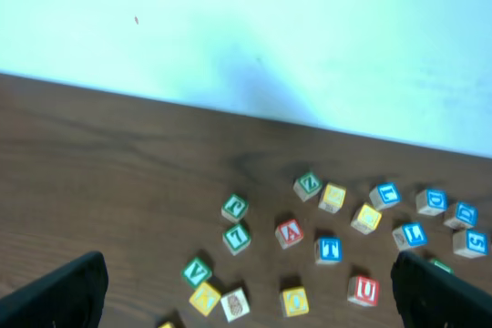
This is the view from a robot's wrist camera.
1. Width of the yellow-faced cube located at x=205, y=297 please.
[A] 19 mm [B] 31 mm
[B]
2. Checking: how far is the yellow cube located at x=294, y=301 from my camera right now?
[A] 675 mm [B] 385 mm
[B]
